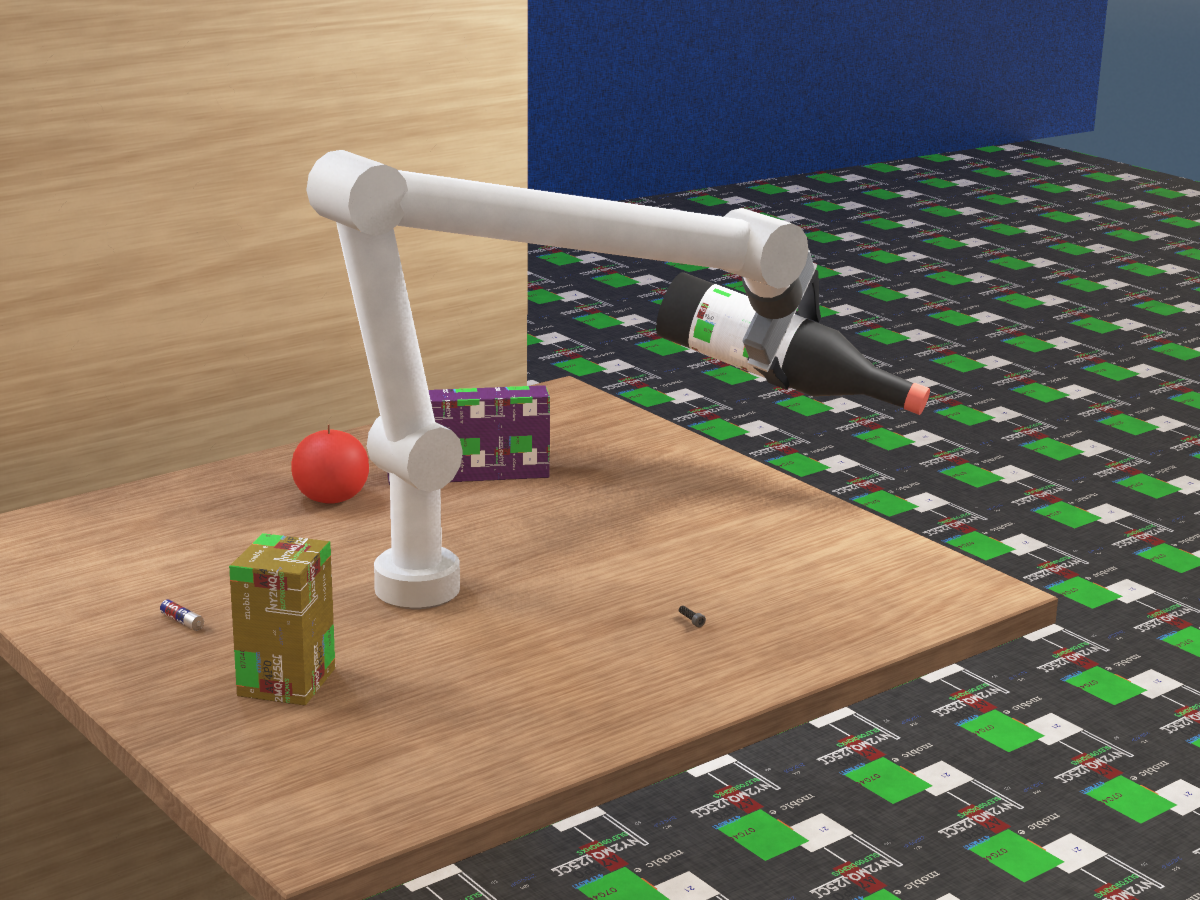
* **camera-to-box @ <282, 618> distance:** 1.69m
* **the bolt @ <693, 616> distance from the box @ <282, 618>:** 0.40m
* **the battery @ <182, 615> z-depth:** 1.85m
